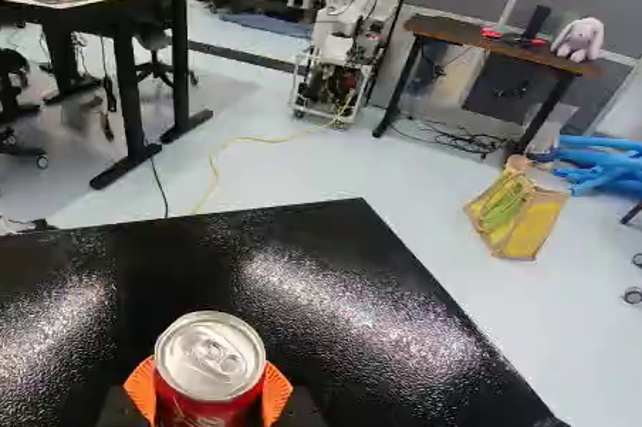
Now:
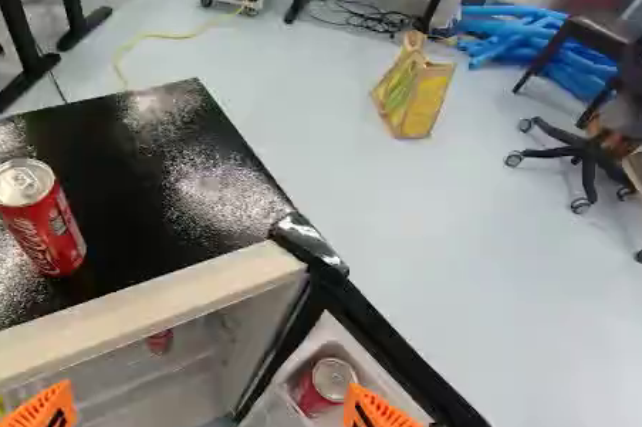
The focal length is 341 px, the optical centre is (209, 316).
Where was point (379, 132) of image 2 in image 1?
[477, 248]
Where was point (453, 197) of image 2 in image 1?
[569, 331]
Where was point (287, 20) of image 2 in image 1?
[375, 134]
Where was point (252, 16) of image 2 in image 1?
[341, 128]
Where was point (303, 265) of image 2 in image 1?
out of view
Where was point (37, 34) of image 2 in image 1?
[146, 127]
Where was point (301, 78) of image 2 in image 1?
[390, 187]
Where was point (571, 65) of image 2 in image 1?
out of view
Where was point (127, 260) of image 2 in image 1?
out of view
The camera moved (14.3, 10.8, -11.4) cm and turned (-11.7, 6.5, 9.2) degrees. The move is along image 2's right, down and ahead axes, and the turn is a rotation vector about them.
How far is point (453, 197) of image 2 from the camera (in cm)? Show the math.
In image 1: (569, 331)
Lens distortion: too large to triangulate
Estimated depth ≈ 165.9 cm
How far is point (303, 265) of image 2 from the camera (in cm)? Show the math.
In image 1: out of view, so can't triangulate
Estimated depth ≈ 38.5 cm
